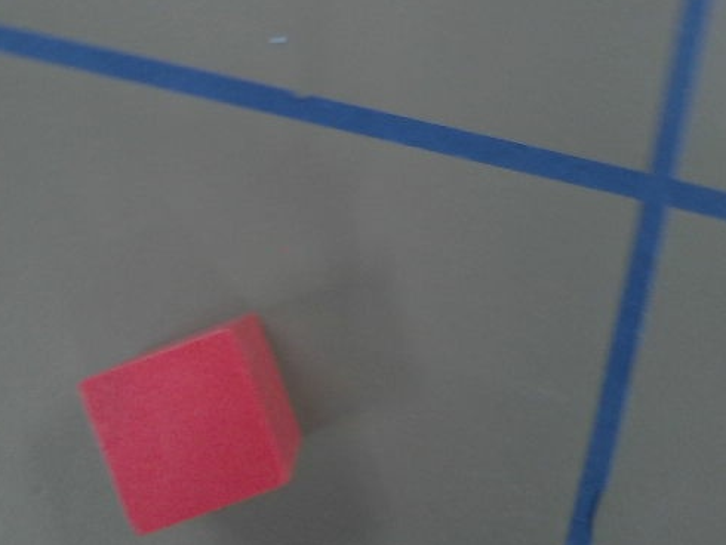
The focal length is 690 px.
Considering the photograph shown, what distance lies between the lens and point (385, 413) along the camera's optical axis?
0.248 metres

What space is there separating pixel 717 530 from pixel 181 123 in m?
0.242

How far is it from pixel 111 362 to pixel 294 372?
66 mm

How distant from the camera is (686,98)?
0.795 feet

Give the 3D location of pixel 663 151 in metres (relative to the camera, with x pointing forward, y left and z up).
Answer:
(0.243, -0.106, 0.043)

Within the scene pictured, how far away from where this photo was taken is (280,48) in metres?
0.243

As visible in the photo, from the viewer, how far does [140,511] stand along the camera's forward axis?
0.195m

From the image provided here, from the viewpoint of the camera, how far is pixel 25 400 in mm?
249

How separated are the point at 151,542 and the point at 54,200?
5.07 inches

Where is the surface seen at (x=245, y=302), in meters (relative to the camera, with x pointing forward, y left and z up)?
(0.247, 0.042, -0.011)

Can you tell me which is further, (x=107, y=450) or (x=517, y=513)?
(x=517, y=513)

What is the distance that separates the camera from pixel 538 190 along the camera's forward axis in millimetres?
245

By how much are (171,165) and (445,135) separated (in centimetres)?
9.8

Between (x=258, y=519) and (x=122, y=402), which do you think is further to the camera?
(x=258, y=519)

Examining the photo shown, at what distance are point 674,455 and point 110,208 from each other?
22.1 centimetres

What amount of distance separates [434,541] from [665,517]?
3.29 inches

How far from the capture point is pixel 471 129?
0.244m

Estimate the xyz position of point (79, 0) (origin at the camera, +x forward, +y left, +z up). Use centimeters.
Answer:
(24.3, 10.1, 9.7)

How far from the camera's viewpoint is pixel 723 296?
24.5 cm

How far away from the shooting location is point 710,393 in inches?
9.73

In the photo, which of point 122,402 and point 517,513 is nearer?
point 122,402
